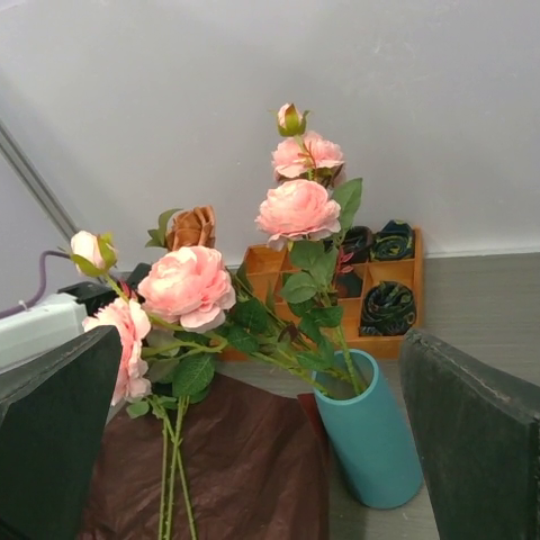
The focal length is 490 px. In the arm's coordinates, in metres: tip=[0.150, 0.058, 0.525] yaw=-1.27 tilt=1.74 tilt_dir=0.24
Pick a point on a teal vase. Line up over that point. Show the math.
Teal vase: at (365, 421)
Going straight down, the gripper lands: below the image
Error right in the image ≈ -0.003 m
Error up in the image ≈ 0.179 m
Image right, in the arm's axes = (cos(yaw), sin(yaw)) = (cos(-1.27), sin(-1.27)) = (0.296, -0.955)
Image up, in the arm's axes = (-sin(yaw), cos(yaw)) = (0.955, 0.296)
Move = error right · image right + error up · image up = -0.003 · (0.296, -0.955) + 0.179 · (0.955, 0.296) = (0.170, 0.056) m
New position = tip + move = (0.150, 0.058) + (0.170, 0.056) = (0.320, 0.114) m
Distance to move = √(0.170² + 0.056²) = 0.179 m
Lined up before the move (within 0.02 m)? 0.179 ≥ 0.02, so no
